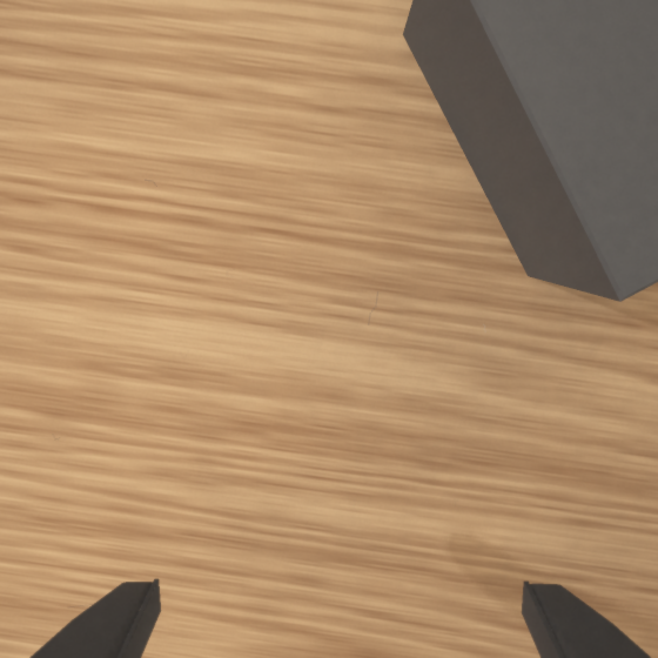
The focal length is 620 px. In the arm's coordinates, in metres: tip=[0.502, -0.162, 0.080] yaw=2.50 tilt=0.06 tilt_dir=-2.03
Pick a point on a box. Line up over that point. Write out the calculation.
Box: at (556, 127)
Where the gripper would land: (342, 433)
Gap right in the picture ≈ 0.043 m
Gap up in the picture ≈ 0.087 m
Picture right, in the arm's axes = (cos(yaw), sin(yaw)) = (cos(2.50), sin(2.50)) = (-0.801, 0.598)
Picture up, in the arm's axes = (-sin(yaw), cos(yaw)) = (-0.598, -0.801)
Move = gap right * picture right + gap up * picture up = 0.043 * (-0.801, 0.598) + 0.087 * (-0.598, -0.801) = (-0.086, -0.044) m
New position = tip + move = (0.502, -0.162) + (-0.086, -0.044) = (0.416, -0.206) m
Length of the move = sqrt((-0.086)^2 + (-0.044)^2) = 0.097 m
Lined up before moving (within 0.02 m)? 0.097 >= 0.02, so no
